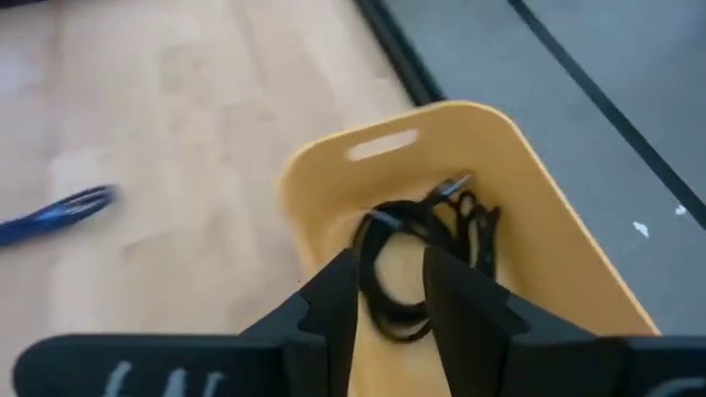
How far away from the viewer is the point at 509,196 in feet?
0.72

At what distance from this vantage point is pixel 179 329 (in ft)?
0.75

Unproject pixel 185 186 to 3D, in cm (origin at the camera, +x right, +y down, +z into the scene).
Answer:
(-12.9, -1.0, 27.4)

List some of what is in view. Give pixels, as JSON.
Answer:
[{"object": "blue cable", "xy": [55, 215]}]

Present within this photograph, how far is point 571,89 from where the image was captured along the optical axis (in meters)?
1.45

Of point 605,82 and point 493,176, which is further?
point 605,82

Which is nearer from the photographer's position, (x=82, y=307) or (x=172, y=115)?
(x=82, y=307)

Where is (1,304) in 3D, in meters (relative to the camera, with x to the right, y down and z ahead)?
(-0.232, 0.069, 0.233)

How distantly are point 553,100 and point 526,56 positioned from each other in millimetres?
250

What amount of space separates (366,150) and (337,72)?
14.1 centimetres

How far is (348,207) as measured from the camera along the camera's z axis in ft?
0.82

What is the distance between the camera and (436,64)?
58.83 inches

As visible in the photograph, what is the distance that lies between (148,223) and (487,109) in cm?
24.5

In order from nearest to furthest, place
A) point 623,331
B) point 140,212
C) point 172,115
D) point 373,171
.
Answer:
point 623,331, point 373,171, point 140,212, point 172,115

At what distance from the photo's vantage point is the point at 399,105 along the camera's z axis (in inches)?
12.27

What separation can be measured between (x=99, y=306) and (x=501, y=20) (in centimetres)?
186.3

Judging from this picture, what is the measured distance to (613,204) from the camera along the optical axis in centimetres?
122.5

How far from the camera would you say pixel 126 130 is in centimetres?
29.7
